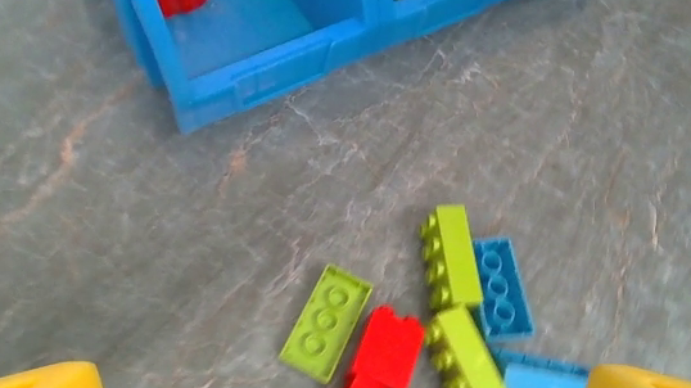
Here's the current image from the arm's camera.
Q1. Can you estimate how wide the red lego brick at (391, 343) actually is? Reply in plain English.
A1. My estimate is 0.032 m.

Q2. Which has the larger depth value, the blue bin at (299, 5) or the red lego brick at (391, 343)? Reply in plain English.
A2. Farther: the blue bin

